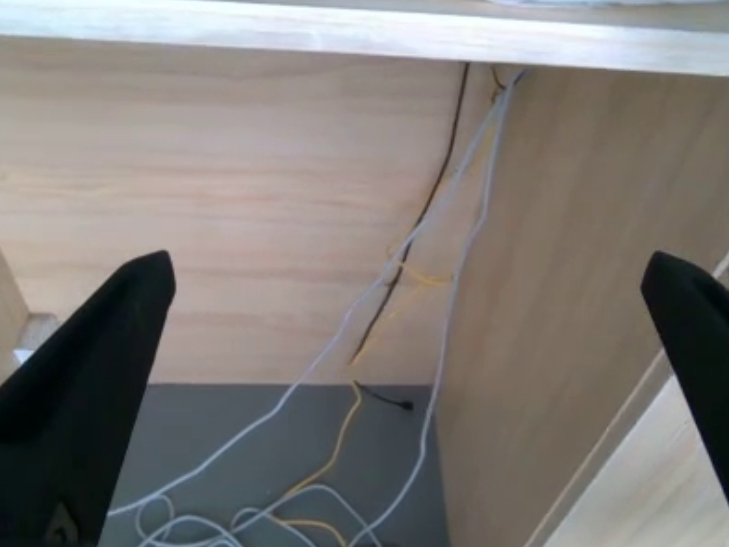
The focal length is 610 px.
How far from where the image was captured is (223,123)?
82.9 centimetres

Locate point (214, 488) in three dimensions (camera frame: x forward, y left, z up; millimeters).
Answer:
(1076, 267, -383)

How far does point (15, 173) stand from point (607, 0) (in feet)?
2.78

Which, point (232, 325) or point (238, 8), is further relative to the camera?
point (232, 325)

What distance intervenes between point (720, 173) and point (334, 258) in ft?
2.19

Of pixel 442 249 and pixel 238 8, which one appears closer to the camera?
pixel 238 8

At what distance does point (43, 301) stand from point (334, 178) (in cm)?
55.7

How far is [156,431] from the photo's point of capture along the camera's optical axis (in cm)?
112.8

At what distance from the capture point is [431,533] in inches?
41.64

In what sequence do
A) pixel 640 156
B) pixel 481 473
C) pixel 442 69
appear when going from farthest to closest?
pixel 481 473 > pixel 442 69 > pixel 640 156

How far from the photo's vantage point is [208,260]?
3.278ft

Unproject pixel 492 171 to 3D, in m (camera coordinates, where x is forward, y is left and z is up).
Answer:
(0.854, -0.175, 0.137)

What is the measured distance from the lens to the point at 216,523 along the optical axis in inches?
40.93

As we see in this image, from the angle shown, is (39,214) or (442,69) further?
(39,214)

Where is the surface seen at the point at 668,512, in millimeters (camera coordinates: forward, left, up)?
(610, -306, -242)

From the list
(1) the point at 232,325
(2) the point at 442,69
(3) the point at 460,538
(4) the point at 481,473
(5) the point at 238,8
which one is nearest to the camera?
(5) the point at 238,8

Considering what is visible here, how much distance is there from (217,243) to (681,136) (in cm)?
70.5

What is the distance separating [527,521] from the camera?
70.3 centimetres

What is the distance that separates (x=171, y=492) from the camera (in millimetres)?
1069

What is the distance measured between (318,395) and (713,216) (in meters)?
0.90

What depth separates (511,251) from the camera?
778 millimetres

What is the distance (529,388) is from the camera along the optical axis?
0.71 meters

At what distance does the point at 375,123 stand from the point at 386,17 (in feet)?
1.95
